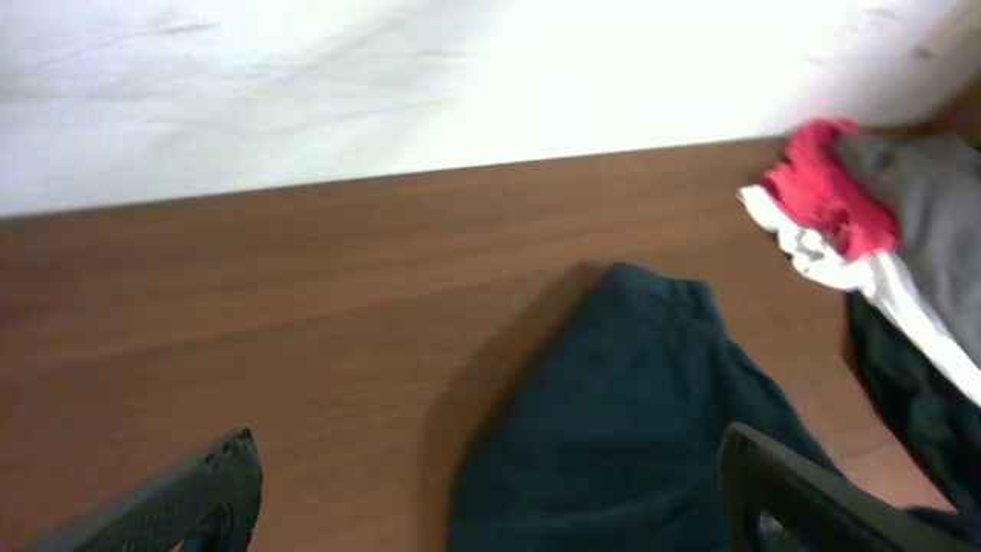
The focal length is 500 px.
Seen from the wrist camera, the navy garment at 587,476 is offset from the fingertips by 0.068 m to the right.
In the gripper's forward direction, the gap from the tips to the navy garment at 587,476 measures 0.180 m.
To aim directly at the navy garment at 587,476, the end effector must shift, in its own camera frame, down.
